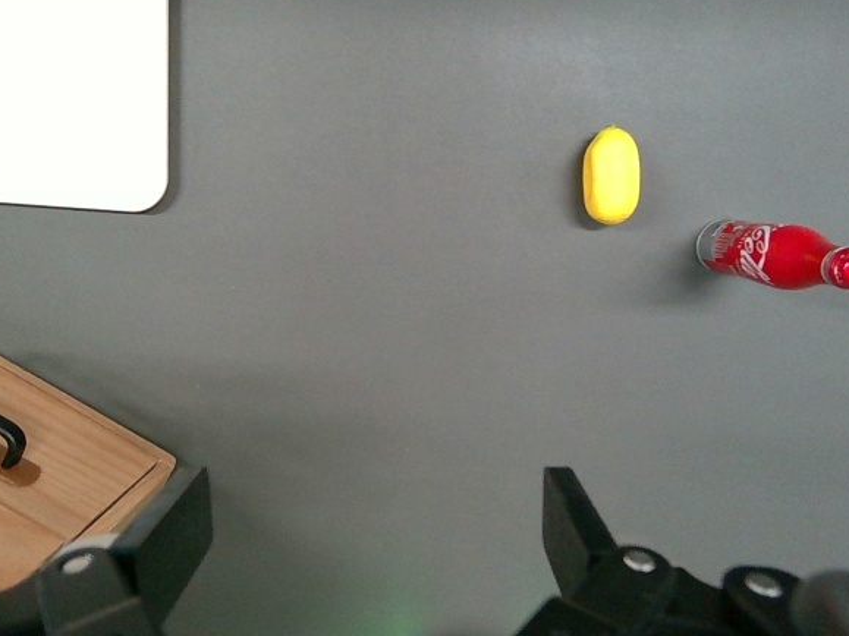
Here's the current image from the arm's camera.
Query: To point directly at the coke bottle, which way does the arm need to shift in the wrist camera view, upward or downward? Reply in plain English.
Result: Up in the wrist-cam view.
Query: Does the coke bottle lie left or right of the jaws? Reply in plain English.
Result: Right, as far as I can tell.
